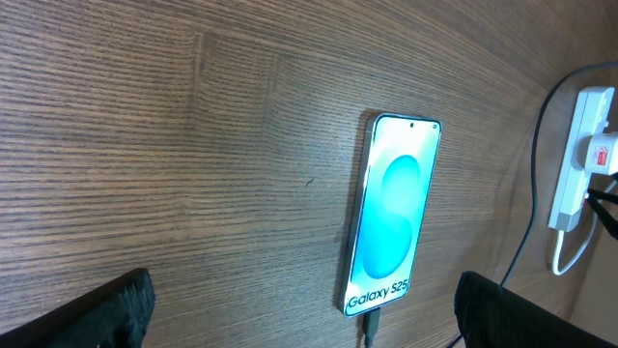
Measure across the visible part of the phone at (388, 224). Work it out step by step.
Physical span ≈ 14.5 cm
Endpoints: (375, 308), (406, 116)
Apparent span = sqrt((406 - 375)^2 + (308 - 116)^2) = 194 px
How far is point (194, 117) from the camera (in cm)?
13.6
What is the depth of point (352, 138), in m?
0.193
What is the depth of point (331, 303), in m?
0.221
